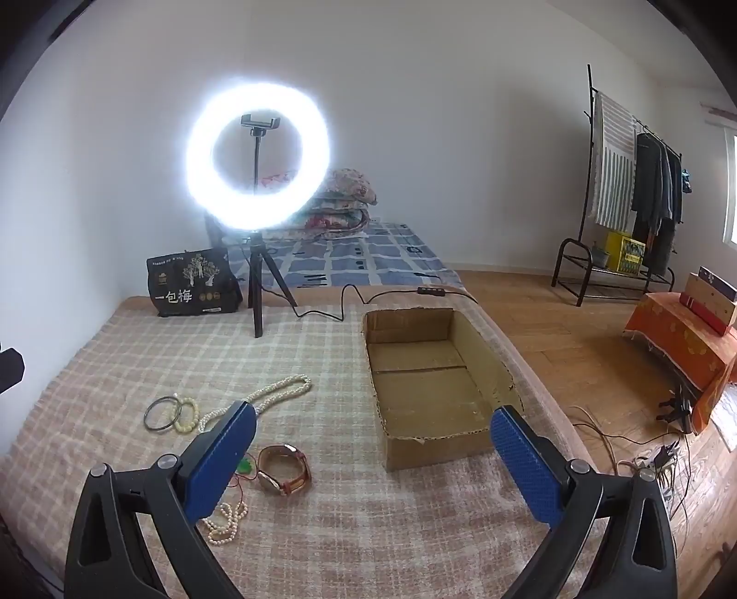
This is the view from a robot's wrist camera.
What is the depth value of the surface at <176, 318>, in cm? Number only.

56.1

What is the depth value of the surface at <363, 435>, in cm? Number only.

32.7

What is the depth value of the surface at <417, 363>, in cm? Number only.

44.5

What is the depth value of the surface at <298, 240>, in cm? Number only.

121.8

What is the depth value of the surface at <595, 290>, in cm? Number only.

168.6

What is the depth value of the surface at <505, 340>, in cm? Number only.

52.2

